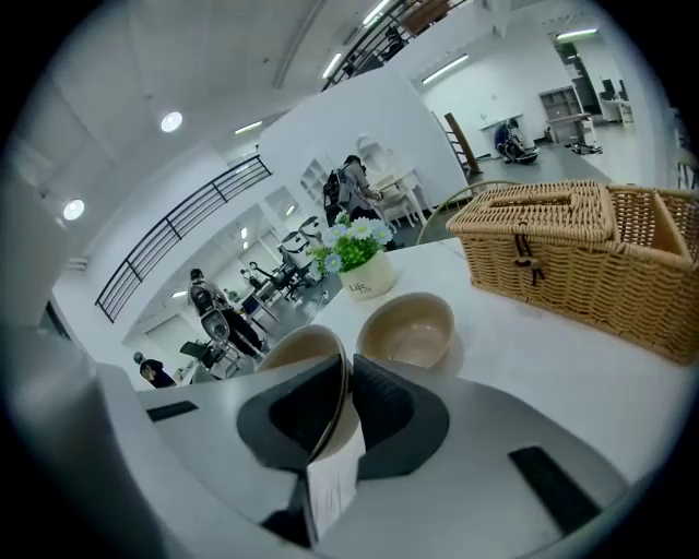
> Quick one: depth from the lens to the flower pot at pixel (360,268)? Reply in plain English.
It's 0.33 metres away.
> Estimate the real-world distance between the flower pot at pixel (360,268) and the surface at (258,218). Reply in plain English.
Approximately 4.86 metres.
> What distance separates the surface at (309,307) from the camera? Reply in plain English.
It's 2.48 metres away.
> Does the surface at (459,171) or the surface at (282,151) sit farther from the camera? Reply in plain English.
The surface at (282,151) is more distant.
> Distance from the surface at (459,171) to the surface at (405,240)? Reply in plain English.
approx 1.16 metres
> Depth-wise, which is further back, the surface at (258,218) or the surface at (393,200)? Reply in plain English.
The surface at (258,218) is the more distant one.
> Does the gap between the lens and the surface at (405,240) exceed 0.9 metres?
Yes.
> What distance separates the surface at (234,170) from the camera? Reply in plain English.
About 3.51 metres.
